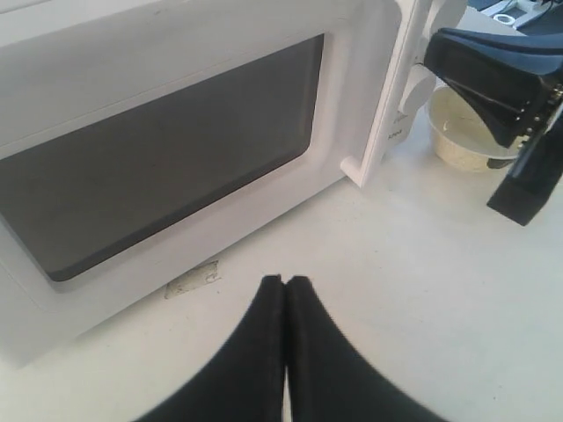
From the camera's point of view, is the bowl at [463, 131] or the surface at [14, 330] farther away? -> The bowl at [463, 131].
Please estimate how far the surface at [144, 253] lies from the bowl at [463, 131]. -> 40.6 cm.
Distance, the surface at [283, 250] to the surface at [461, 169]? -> 22.5 cm.
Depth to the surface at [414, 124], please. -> 57.0 cm.
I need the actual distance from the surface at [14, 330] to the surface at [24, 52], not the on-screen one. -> 20.0 cm.
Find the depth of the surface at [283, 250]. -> 43.0 cm.
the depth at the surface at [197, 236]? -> 34.7 cm.
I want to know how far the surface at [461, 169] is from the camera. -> 49.0 cm.
